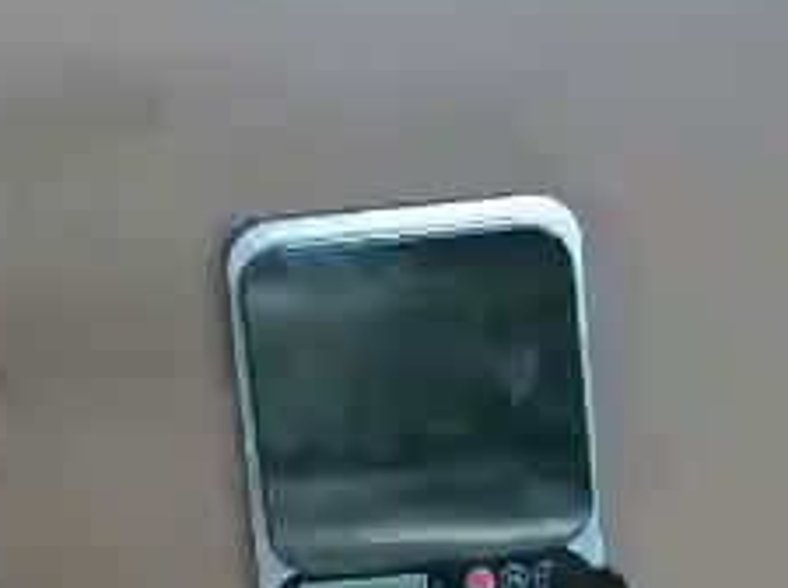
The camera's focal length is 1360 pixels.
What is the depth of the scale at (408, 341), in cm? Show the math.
True span ≈ 14.6 cm
Edge pixels: (246, 455), (595, 424)
Span in pixels = √((595 - 246)² + (455 - 424)²) = 350 px
Depth = focal length × true span / span in pixels = 1360 × 14.6 / 350 = 56.7 cm
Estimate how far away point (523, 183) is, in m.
0.57
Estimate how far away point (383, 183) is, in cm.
57.5
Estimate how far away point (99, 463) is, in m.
0.59
